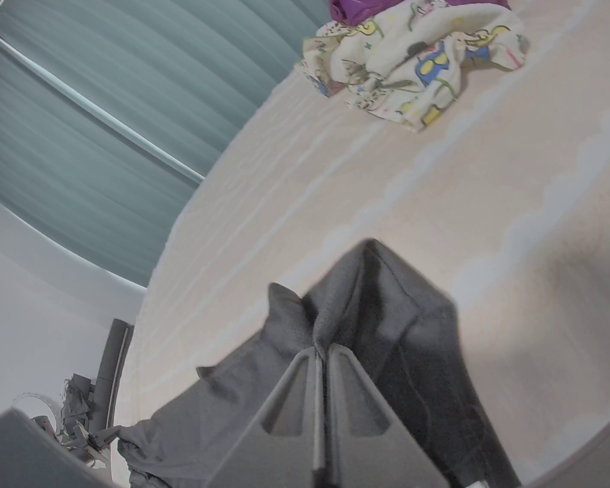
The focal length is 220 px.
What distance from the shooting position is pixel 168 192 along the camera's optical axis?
5.139 ft

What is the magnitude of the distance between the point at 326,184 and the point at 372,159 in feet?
0.167

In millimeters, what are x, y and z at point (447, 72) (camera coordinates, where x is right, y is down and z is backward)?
(99, -120, -114)

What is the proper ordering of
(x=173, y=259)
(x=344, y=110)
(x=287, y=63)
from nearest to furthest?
(x=344, y=110)
(x=173, y=259)
(x=287, y=63)

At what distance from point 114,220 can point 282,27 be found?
6.411 ft

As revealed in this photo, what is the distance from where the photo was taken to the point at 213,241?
407mm

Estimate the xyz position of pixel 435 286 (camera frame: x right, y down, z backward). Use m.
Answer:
(0.060, 0.020, -0.094)

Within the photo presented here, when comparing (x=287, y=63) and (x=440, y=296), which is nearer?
(x=440, y=296)

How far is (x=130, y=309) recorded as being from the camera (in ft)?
6.554

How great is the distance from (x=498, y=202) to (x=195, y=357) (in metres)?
0.336

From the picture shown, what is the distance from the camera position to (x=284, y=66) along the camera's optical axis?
3.750ft

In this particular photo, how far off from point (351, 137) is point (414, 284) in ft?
0.548

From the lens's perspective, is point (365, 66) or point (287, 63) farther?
point (287, 63)

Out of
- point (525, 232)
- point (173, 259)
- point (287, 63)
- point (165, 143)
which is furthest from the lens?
point (165, 143)

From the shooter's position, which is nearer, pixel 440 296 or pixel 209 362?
pixel 440 296

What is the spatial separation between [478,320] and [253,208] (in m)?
0.295

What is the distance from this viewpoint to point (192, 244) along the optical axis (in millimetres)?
562

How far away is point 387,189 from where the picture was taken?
5.66 inches

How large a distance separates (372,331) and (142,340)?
797mm

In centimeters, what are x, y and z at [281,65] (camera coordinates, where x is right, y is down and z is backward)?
(-16.0, -109.0, -113.7)

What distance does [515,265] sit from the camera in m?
0.071

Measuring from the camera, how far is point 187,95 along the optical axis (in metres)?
1.155

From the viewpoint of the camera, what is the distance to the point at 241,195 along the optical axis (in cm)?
40.4
